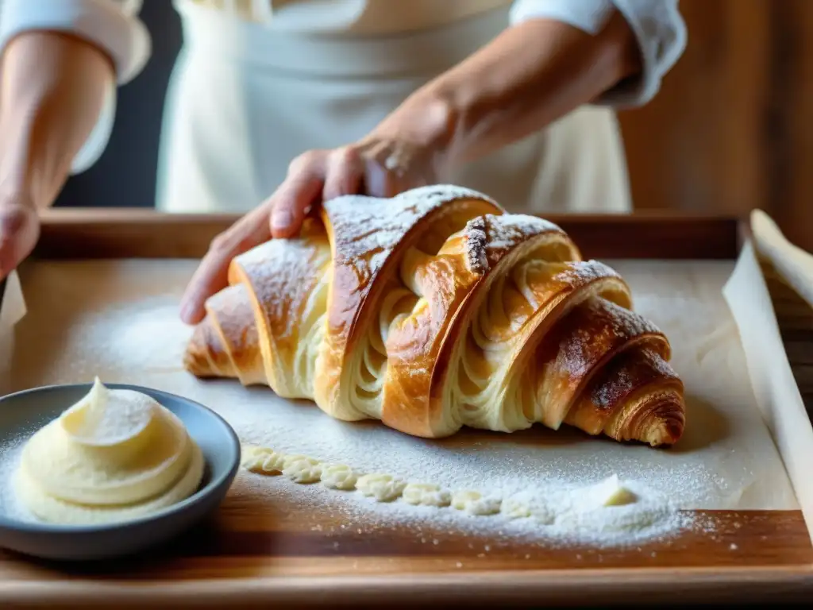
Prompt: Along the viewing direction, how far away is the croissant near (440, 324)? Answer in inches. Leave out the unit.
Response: 30.4

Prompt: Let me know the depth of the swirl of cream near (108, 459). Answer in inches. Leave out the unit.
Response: 27.1

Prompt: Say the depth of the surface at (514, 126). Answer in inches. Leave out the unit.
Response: 38.0

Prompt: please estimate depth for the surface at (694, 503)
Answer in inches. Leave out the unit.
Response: 29.3

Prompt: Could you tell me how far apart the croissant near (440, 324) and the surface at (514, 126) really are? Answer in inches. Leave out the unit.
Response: 9.4

